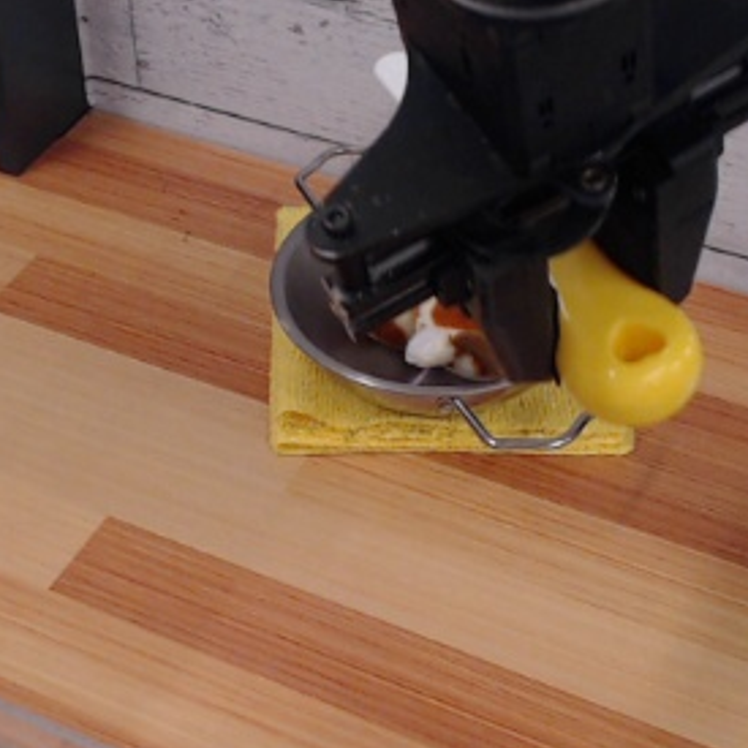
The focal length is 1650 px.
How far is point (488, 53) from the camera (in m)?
0.274
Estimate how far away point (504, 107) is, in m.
0.281
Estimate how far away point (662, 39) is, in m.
0.300
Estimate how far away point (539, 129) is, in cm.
28.3
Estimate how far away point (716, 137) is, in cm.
30.7
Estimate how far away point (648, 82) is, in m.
0.288
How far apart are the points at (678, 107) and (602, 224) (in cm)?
5.2
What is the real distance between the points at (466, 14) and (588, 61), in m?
0.022
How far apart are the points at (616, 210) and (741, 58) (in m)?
0.042
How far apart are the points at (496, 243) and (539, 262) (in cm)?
1.0
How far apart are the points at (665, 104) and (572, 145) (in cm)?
2.7
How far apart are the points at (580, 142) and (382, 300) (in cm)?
4.7
